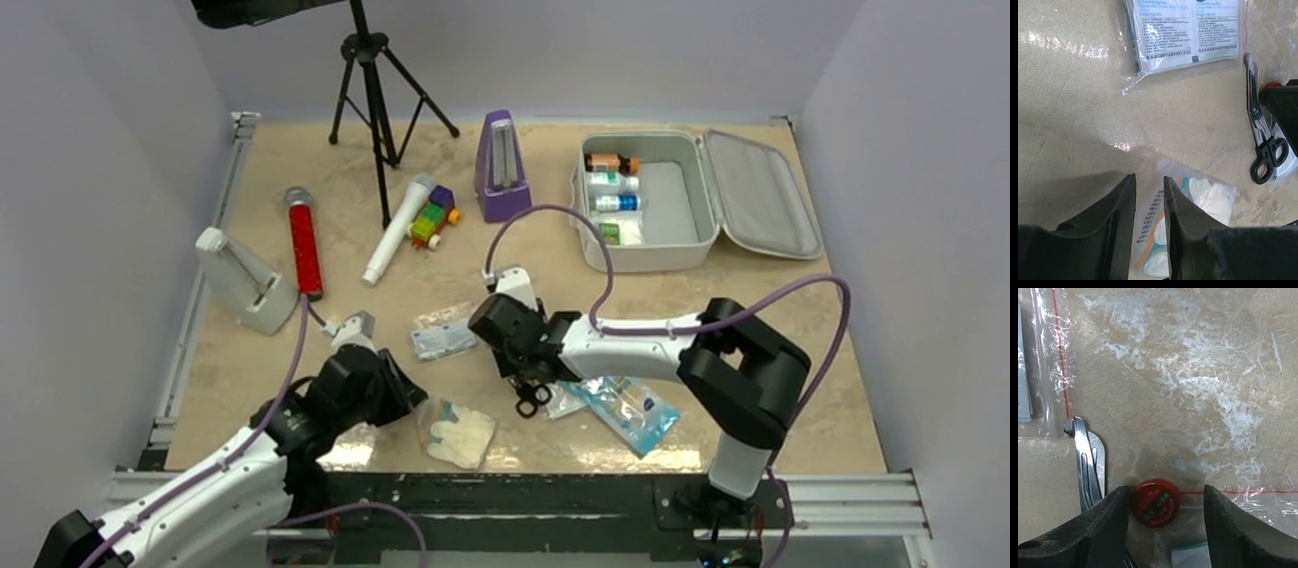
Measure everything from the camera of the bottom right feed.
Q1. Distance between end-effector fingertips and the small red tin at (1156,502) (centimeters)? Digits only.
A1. 0.7

